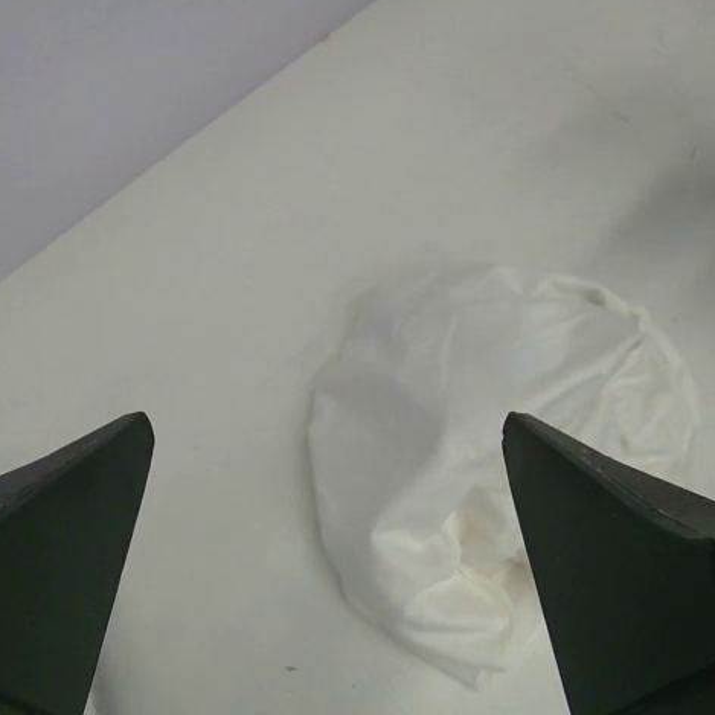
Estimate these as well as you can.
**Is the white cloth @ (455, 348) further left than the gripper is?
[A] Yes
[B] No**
B

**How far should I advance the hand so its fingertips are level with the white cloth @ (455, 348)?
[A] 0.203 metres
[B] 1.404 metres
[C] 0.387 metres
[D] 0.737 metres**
A

